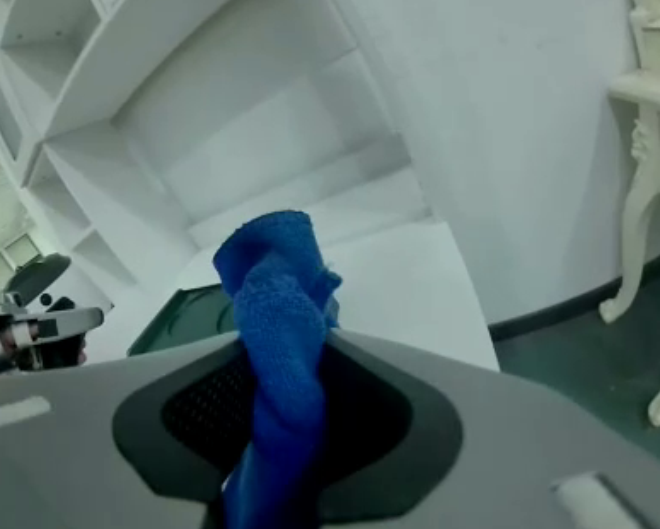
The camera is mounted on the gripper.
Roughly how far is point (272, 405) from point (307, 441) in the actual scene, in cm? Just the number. 2.0
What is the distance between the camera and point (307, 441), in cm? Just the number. 9.4
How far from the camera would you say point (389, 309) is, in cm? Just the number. 28.9
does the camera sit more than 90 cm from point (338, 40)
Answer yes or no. no
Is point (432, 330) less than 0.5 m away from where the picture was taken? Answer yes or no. yes
